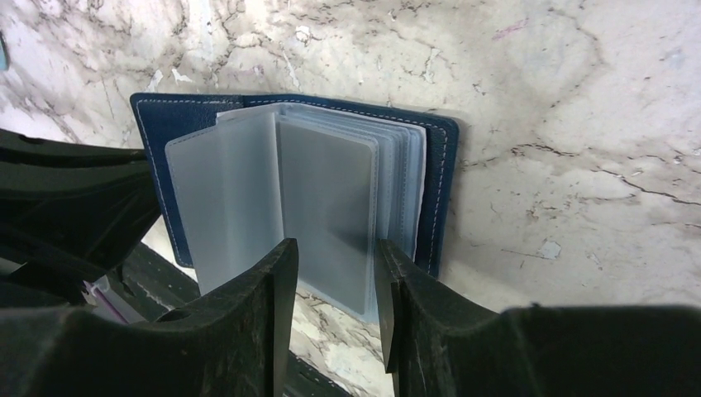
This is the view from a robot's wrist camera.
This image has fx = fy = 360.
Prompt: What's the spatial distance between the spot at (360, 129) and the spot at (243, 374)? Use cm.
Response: 9.5 centimeters.

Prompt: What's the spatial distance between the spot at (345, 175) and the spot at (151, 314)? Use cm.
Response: 36.0 centimeters.

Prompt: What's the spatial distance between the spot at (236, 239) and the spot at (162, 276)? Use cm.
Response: 22.4 centimeters.

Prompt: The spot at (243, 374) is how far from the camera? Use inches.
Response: 2.8 inches.

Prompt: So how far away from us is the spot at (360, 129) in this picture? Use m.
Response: 0.139 meters.

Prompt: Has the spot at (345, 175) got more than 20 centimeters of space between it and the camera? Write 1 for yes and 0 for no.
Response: 0

